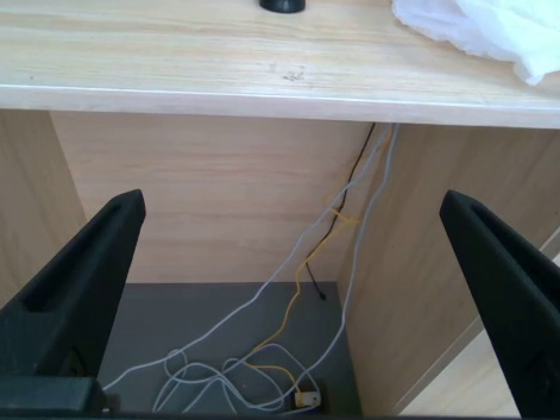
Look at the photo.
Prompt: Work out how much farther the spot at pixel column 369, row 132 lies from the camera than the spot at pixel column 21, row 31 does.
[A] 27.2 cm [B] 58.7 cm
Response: B

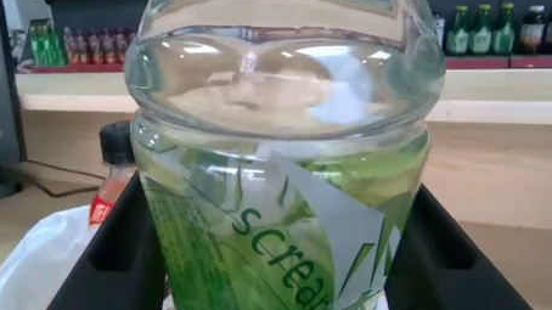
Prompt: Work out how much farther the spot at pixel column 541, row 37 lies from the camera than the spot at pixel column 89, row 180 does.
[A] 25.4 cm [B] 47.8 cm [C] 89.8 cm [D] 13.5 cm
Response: C

